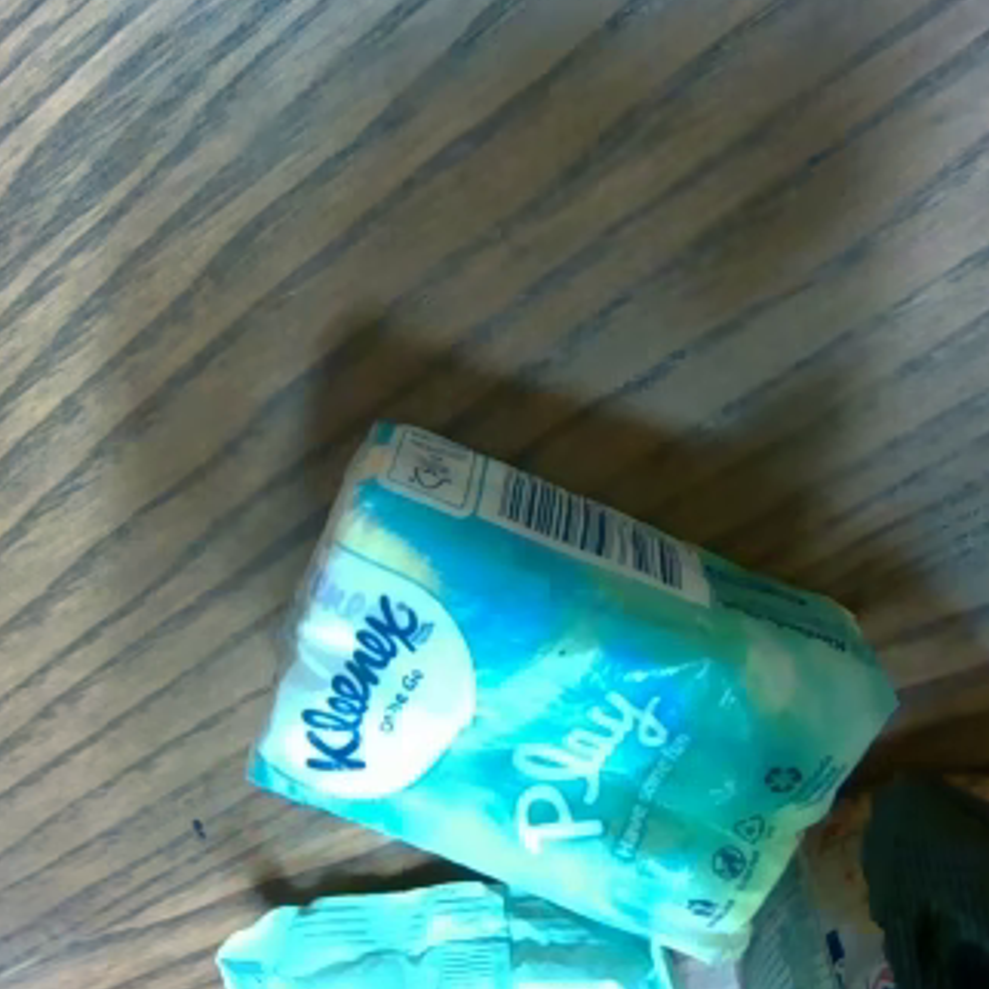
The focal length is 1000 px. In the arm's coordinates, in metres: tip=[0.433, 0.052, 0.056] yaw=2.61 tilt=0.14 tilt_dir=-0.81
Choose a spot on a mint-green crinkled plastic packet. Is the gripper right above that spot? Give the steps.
Mint-green crinkled plastic packet: pixel (575, 704)
Going straight down, the gripper lands at: (423, 656)
Gap right in the picture ≈ 0.018 m
Gap up in the picture ≈ -0.005 m
Picture right, in the arm's axes = (cos(yaw), sin(yaw)) = (cos(2.61), sin(2.61)) = (-0.862, 0.507)
Picture up, in the arm's axes = (-sin(yaw), cos(yaw)) = (-0.507, -0.862)
Move = gap right × picture right + gap up × picture up = 0.018 × (-0.862, 0.507) + (-0.005) × (-0.507, -0.862) = (-0.013, 0.013) m
New position = tip + move = (0.433, 0.052) + (-0.013, 0.013) = (0.420, 0.065) m
Length of the move = √((-0.013)² + 0.013²) = 0.018 m
Lined up (within 0.02 m)? 0.018 < 0.02, so yes
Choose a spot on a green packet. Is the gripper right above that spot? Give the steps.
Green packet: pixel (468, 944)
Going straight down, the gripper lands at: (423, 656)
Gap right in the picture ≈ 0.005 m
Gap up in the picture ≈ -0.084 m
Picture right, in the arm's axes = (cos(yaw), sin(yaw)) = (cos(2.61), sin(2.61)) = (-0.862, 0.507)
Picture up, in the arm's axes = (-sin(yaw), cos(yaw)) = (-0.507, -0.862)
Move = gap right × picture right + gap up × picture up = 0.005 × (-0.862, 0.507) + (-0.084) × (-0.507, -0.862) = (0.038, 0.075) m
New position = tip + move = (0.433, 0.052) + (0.038, 0.075) = (0.471, 0.127) m
Length of the move = √(0.038² + 0.075²) = 0.084 m
Lined up (within 0.02 m)? 0.084 ≥ 0.02, so no
